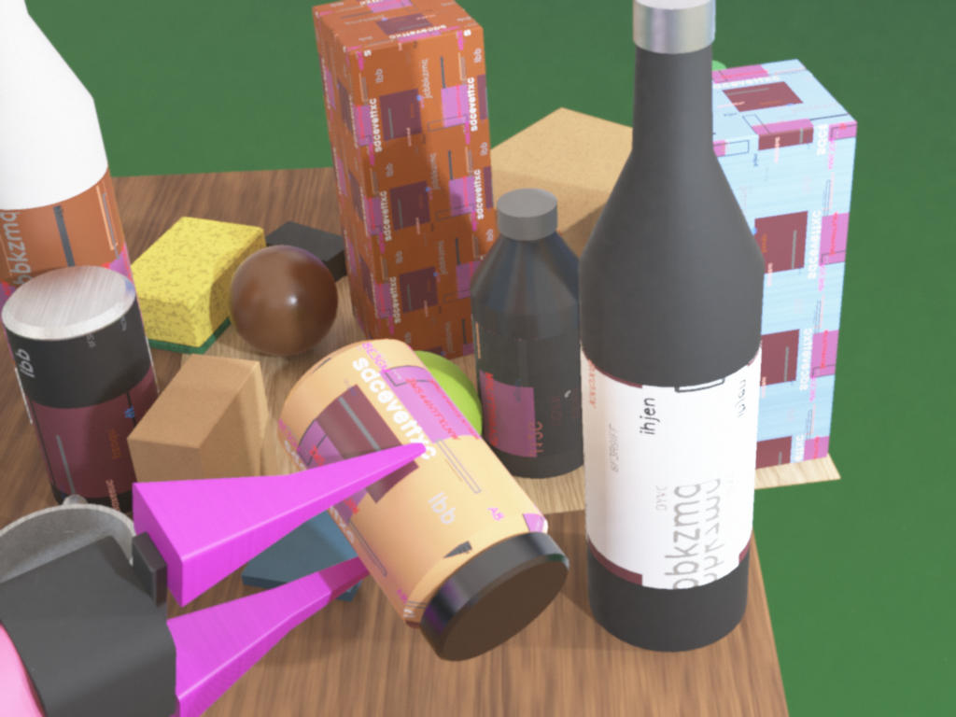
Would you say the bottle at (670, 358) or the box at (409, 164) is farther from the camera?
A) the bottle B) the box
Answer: B) the box
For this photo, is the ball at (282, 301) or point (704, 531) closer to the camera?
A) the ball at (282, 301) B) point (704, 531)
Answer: B) point (704, 531)
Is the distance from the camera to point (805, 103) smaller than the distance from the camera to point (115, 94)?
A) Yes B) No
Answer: A) Yes
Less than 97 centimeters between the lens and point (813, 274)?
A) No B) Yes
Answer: B) Yes
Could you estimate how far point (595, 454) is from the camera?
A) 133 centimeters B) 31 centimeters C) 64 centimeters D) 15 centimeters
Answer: C) 64 centimeters
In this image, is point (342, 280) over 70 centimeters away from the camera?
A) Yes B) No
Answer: A) Yes
